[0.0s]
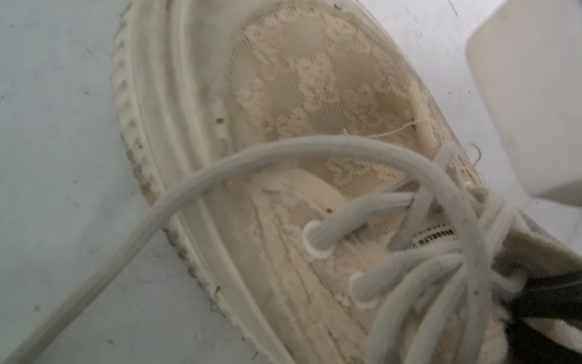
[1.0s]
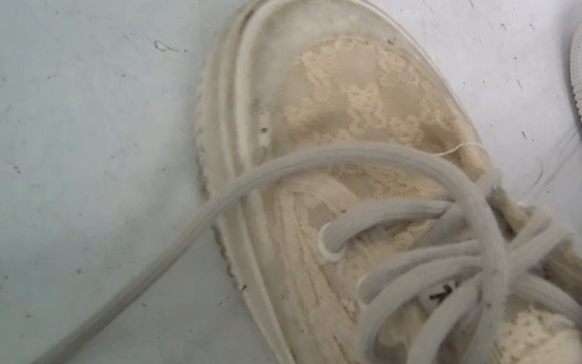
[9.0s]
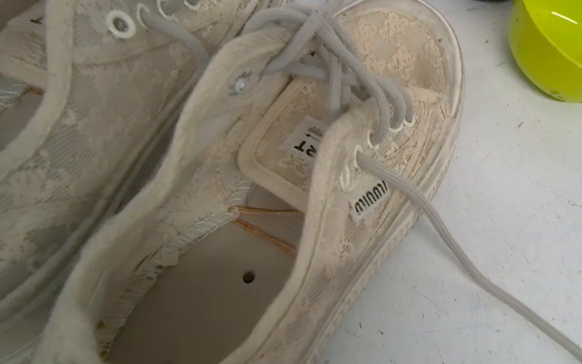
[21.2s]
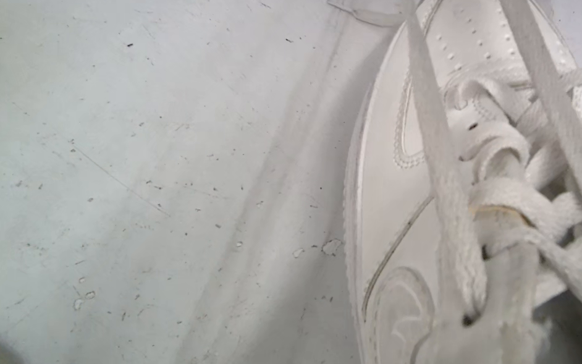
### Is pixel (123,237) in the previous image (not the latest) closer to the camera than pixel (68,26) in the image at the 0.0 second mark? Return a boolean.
True

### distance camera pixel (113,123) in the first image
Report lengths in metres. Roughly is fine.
0.15 m

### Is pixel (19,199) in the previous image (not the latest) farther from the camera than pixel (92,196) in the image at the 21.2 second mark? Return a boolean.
False

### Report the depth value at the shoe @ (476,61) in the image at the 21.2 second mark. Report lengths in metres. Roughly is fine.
0.14 m

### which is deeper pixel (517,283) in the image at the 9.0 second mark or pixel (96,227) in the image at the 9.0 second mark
Pixel (517,283) in the image at the 9.0 second mark

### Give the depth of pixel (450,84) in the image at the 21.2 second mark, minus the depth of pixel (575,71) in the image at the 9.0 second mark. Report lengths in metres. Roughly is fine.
-0.09 m

